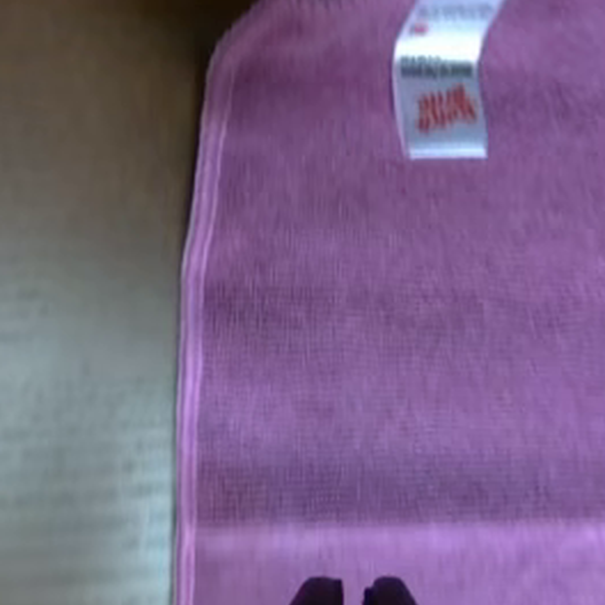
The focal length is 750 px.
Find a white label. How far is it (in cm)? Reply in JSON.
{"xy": [441, 40], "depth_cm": 15.6}
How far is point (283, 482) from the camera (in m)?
0.192
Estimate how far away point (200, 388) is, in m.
0.177
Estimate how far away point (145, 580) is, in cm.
19.4
